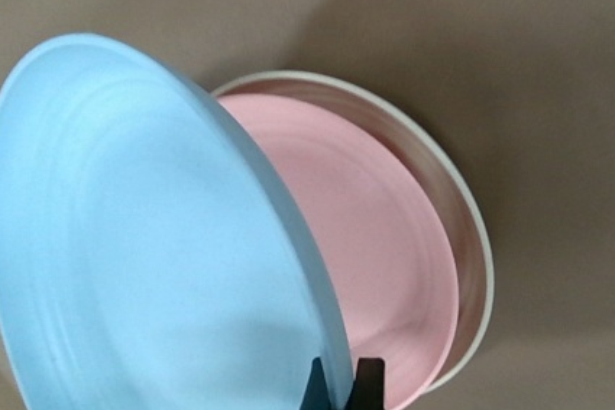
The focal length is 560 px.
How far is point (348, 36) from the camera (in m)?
0.269
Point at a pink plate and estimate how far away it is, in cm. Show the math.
Location: (374, 222)
Opposite edges: (298, 101), (439, 370)
Size in the image = sqrt((439 - 298)**2 + (370 - 101)**2) = 304 px
Real size ~ 14.8 cm
Distance = focal length * real size / size in the image = 560 * 14.8 / 304 = 27.3 cm
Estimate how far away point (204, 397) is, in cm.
21.9
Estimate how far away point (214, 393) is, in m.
0.216
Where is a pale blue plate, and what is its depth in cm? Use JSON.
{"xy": [165, 299], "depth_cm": 21.8}
